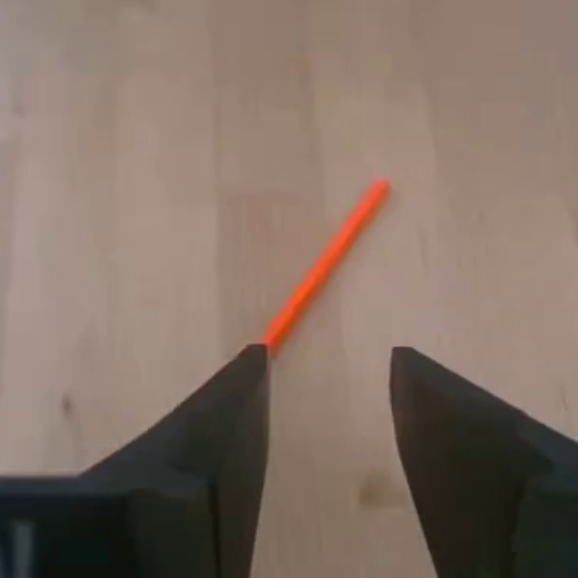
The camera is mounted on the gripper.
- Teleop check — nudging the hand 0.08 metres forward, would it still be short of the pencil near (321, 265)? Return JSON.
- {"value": true}
